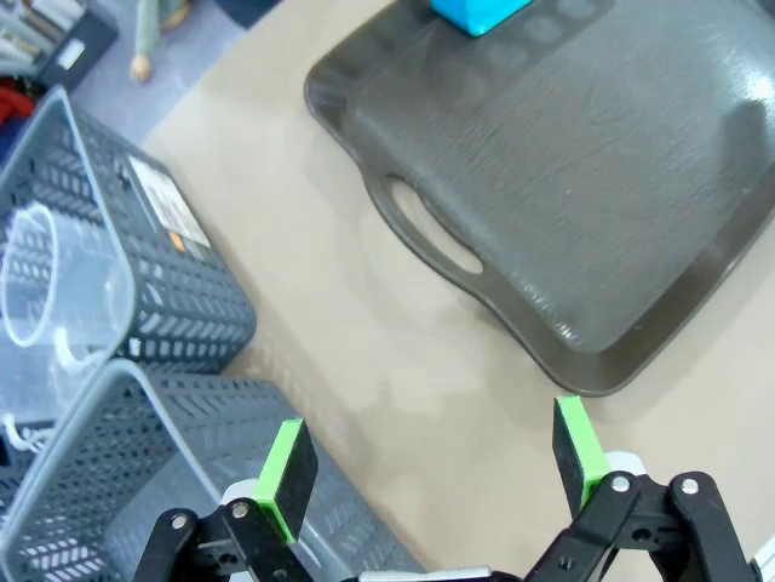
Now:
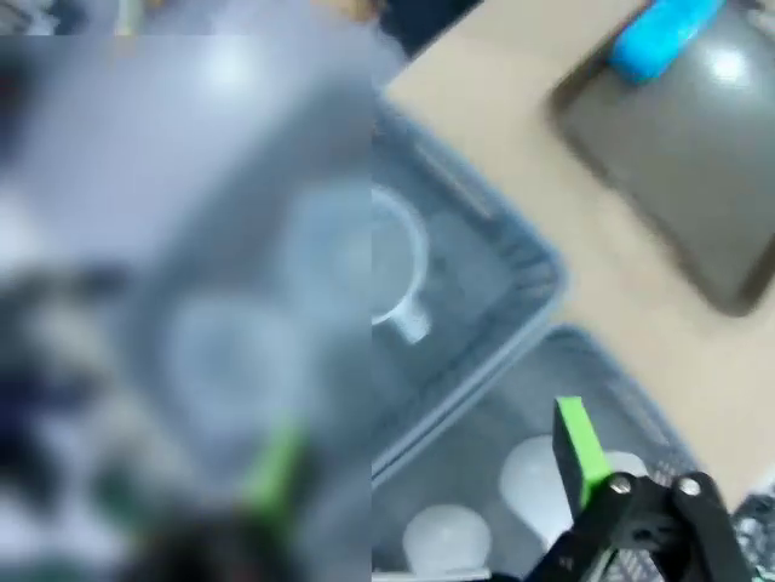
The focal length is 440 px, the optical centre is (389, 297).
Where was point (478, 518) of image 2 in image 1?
out of view
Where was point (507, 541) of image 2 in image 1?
out of view
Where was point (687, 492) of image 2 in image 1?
on the gripper
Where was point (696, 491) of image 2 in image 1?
on the gripper
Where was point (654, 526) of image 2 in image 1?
on the gripper
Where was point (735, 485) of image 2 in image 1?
out of view
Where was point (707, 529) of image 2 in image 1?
on the gripper
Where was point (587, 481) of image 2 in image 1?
on the gripper
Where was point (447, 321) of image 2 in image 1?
hidden
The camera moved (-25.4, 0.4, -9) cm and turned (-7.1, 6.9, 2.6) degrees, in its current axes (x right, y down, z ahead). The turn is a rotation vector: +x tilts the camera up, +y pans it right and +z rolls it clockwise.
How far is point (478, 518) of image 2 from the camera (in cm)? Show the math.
In image 1: out of view, so can't triangulate
Depth by eye: about 37.6 cm
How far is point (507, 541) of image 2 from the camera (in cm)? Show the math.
In image 1: out of view, so can't triangulate
Depth by eye: about 37.9 cm
